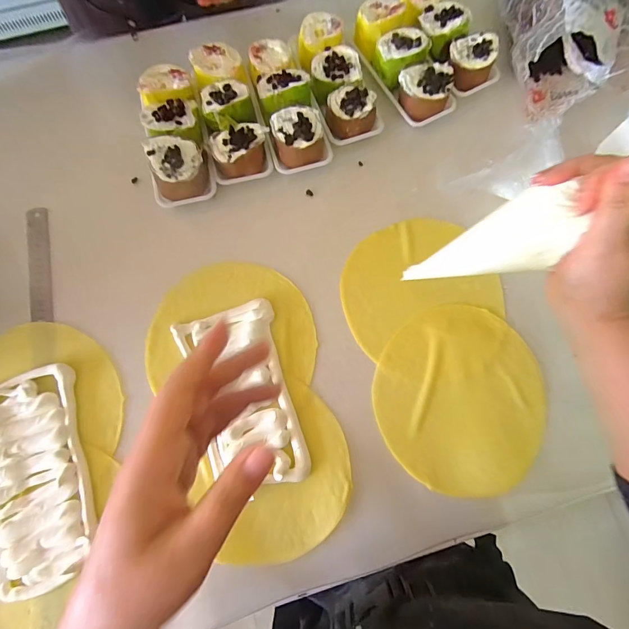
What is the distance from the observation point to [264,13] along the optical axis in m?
0.606

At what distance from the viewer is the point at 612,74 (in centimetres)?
48.3

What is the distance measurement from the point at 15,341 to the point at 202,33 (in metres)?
0.522

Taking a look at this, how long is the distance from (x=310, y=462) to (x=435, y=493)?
0.480 feet

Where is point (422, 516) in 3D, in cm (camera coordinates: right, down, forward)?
(12.0, 22.6, 43.1)

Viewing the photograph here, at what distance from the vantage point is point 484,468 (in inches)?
17.63

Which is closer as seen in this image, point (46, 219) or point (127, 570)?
point (127, 570)

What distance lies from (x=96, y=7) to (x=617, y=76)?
756 mm

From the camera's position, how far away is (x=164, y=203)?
51.1cm

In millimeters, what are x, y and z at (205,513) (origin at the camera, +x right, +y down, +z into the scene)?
(-50, 90, 175)

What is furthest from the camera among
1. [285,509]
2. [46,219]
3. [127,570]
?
[46,219]

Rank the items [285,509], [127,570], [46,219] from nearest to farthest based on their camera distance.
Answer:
[127,570] < [285,509] < [46,219]

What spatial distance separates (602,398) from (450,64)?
0.463 meters

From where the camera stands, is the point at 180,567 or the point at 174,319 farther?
the point at 174,319

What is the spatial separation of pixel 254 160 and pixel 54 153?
0.984 ft

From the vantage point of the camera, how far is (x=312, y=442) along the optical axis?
1.474 feet

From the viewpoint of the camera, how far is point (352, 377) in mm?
472

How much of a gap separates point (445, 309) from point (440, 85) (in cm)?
29.8

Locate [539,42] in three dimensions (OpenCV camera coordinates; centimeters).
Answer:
(27.4, -33.2, 47.0)

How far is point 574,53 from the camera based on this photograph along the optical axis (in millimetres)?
493

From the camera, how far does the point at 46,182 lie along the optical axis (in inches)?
21.32

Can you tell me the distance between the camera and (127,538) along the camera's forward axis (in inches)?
6.71

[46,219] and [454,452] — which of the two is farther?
[46,219]
